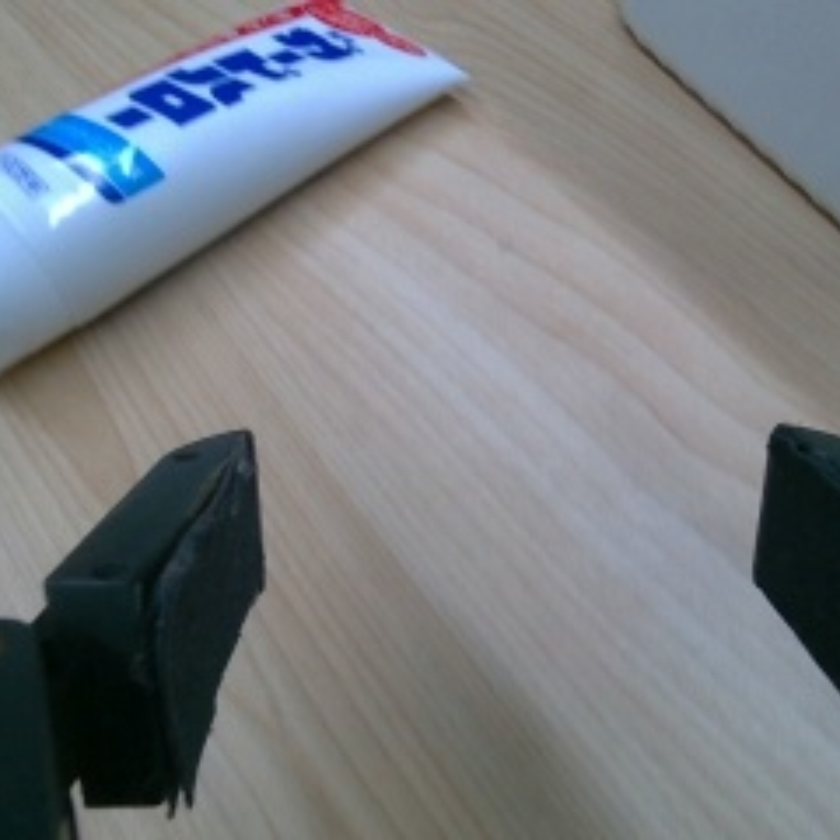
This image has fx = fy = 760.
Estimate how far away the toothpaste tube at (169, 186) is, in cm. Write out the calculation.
Actual size ≈ 3.9 cm
Opposite edges: (113, 95), (205, 243)
Size in the image = √((205 - 113)² + (243 - 95)²) = 174 px
Distance = focal length × actual size / size in the image = 760 × 3.9 / 174 = 17.0 cm
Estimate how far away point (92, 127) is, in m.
0.168
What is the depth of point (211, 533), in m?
0.078
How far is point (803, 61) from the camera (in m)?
0.187
